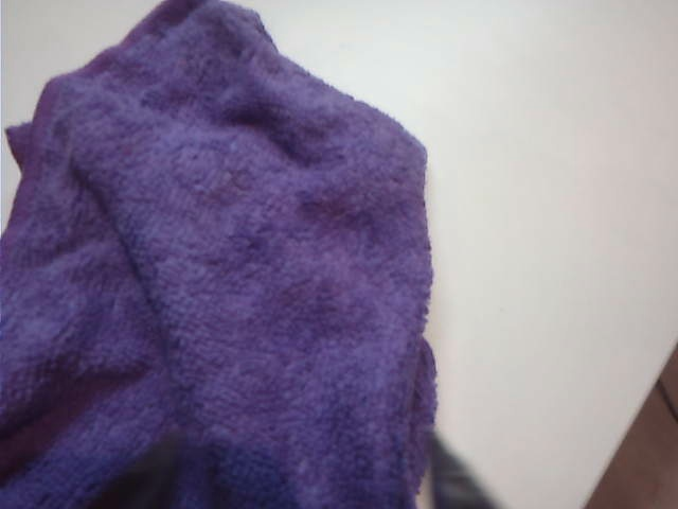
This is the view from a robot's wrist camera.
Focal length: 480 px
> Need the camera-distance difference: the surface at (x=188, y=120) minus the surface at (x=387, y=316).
about 4 cm
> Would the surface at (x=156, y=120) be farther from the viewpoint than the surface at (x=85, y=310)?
yep
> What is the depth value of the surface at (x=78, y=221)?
about 14 cm
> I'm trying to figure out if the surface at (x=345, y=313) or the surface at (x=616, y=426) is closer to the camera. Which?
the surface at (x=345, y=313)
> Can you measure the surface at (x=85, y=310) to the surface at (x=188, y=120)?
about 8 cm
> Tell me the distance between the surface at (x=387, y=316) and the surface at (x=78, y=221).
about 10 cm
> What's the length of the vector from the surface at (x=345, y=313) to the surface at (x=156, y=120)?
about 10 cm
